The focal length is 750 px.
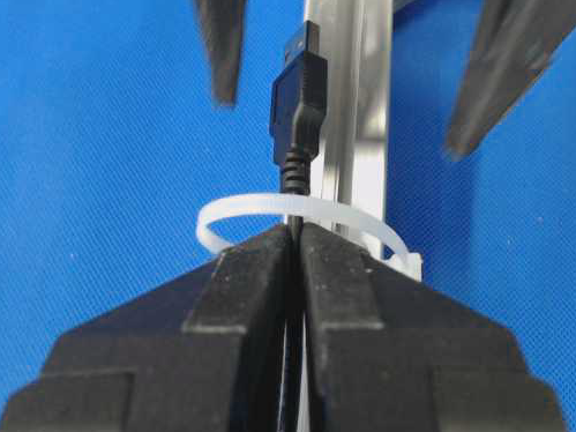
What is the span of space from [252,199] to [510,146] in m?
0.132

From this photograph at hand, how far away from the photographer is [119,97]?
0.257m

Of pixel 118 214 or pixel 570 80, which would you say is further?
pixel 570 80

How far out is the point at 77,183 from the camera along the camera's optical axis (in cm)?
24.2

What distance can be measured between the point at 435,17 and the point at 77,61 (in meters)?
0.129

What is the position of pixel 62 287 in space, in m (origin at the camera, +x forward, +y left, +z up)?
(0.227, 0.068, -0.021)

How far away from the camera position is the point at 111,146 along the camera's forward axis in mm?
249

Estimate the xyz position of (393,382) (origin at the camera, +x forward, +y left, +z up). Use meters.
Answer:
(0.080, -0.011, -0.018)

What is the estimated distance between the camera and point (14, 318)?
0.728 ft

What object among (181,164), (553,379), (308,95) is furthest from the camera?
(181,164)

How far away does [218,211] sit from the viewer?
6.06 inches

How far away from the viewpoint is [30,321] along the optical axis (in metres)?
0.222

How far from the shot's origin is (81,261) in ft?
0.756

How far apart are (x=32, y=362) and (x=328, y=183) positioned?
99mm

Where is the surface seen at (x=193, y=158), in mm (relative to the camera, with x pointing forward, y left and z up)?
(247, 31, 19)

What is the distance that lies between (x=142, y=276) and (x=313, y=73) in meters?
0.103

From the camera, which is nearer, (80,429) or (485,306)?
(80,429)

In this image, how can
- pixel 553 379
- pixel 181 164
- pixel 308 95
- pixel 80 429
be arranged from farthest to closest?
pixel 181 164
pixel 553 379
pixel 308 95
pixel 80 429

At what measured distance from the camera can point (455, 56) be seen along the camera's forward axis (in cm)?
26.6

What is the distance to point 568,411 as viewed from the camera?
0.214 meters

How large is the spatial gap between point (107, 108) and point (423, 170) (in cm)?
10.8

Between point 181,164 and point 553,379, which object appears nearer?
point 553,379

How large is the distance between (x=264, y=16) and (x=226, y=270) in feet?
0.578
